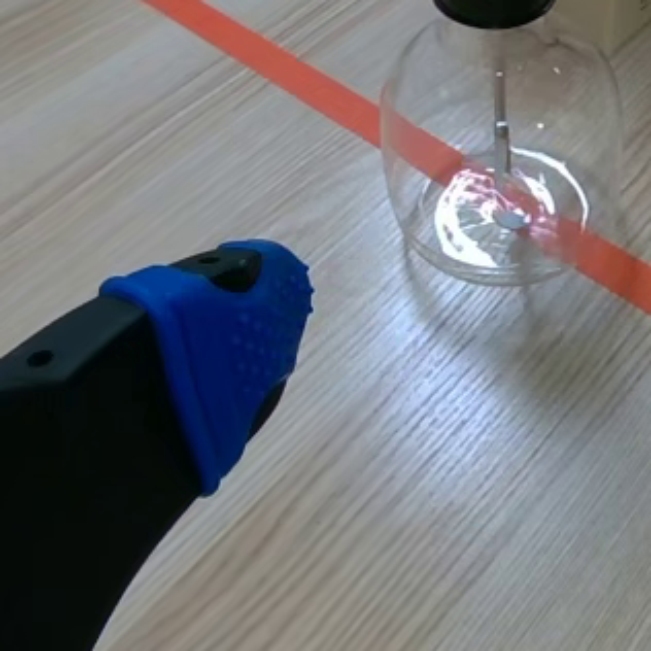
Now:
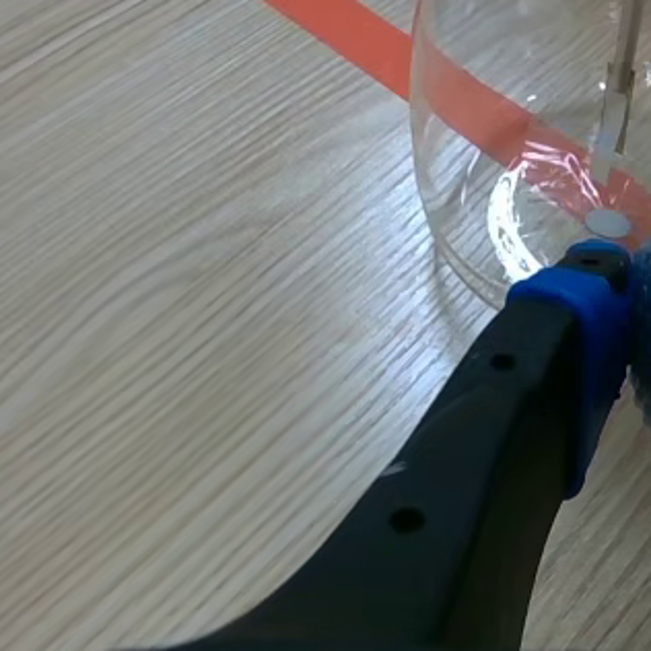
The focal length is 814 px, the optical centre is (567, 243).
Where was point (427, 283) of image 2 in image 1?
[400, 260]
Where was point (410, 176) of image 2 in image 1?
[387, 199]
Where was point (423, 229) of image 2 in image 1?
[397, 229]
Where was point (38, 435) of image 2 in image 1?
hidden
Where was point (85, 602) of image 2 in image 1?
hidden
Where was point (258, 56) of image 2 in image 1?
[288, 129]
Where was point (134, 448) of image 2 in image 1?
hidden
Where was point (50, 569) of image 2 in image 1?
hidden
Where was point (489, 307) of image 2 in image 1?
[439, 272]
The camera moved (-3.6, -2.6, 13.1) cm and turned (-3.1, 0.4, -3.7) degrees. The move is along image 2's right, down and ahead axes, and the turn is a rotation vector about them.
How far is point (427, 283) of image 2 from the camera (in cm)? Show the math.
Match in image 1: (400, 260)
Lens distortion: small
Corrected for the turn = (400, 260) rotated by (3.1, -0.4, 3.7) degrees = (395, 205)
Parallax in y = 205 - 283 = -78 px
Pixels from centre = 205 - 243 = -38 px
Depth = (focal length * move down - pixels from centre * move ahead) / parallax = (814 * (-2.6) - (-38) * 13.1) / (-78) = (-2116.4 - (-497.8)) / (-78) = -1618.6 / (-78) = 20.8 cm
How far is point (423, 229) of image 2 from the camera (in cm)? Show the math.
Match in image 1: (397, 229)
Lens distortion: small
Corrected for the turn = (397, 229) rotated by (3.1, -0.4, 3.7) degrees = (393, 174)
Parallax in y = 174 - 229 = -55 px
Pixels from centre = 174 - 243 = -69 px
Depth = (focal length * move down - pixels from centre * move ahead) / parallax = (814 * (-2.6) - (-69) * 13.1) / (-55) = (-2116.4 - (-903.9)) / (-55) = -1212.5 / (-55) = 22.0 cm
